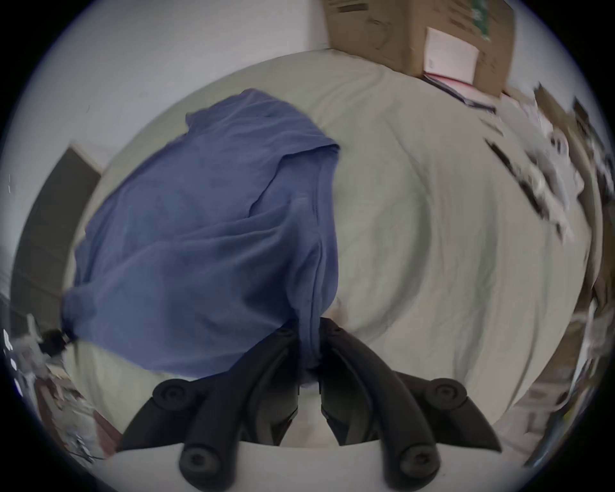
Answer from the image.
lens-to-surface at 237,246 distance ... 14.3cm
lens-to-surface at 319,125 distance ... 20.3cm
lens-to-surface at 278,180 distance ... 16.4cm
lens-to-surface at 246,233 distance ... 14.8cm
